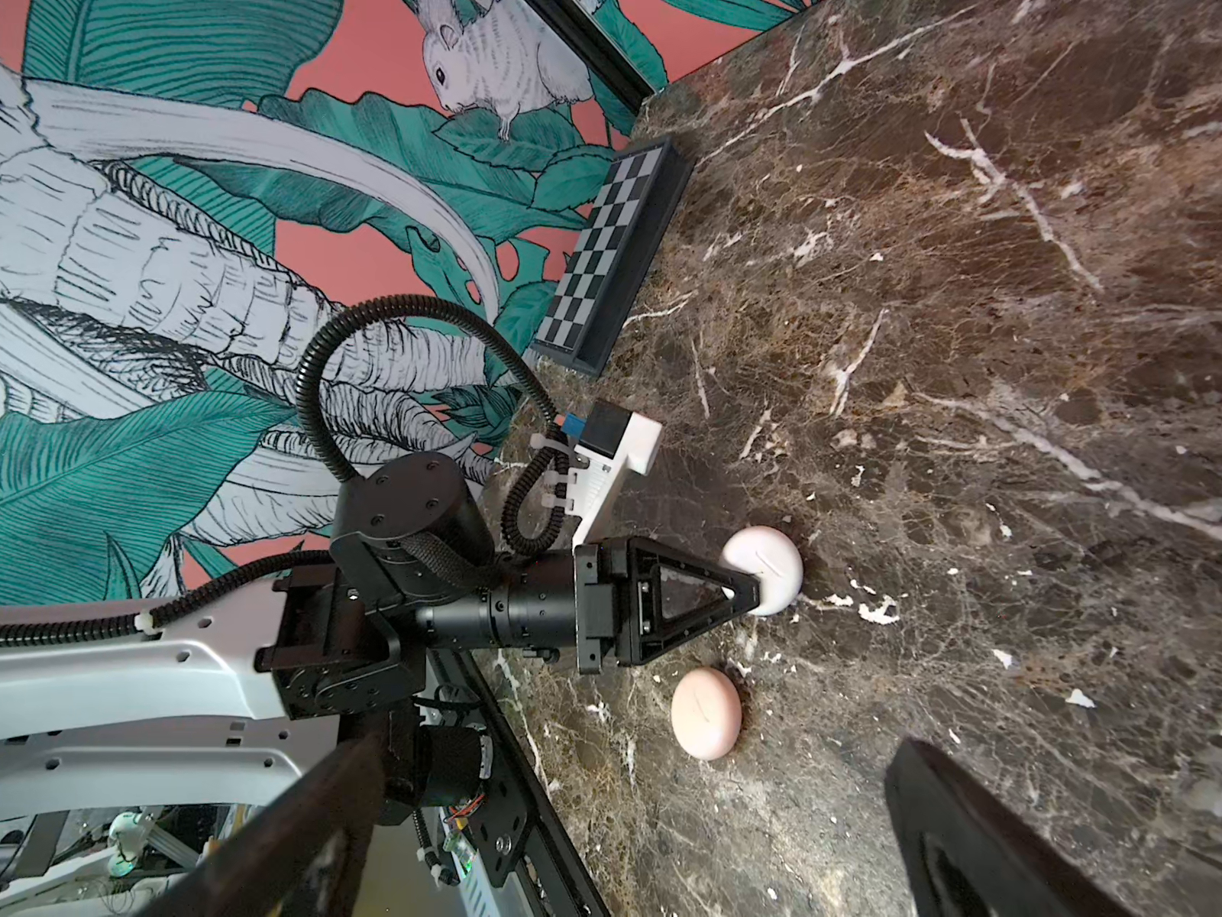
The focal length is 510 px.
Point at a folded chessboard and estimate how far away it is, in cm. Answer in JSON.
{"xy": [617, 262], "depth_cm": 54.9}
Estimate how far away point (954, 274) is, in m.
0.302
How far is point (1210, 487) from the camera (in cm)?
19.9
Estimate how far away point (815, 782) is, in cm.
27.2
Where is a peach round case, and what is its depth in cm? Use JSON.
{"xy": [706, 711], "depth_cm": 31.3}
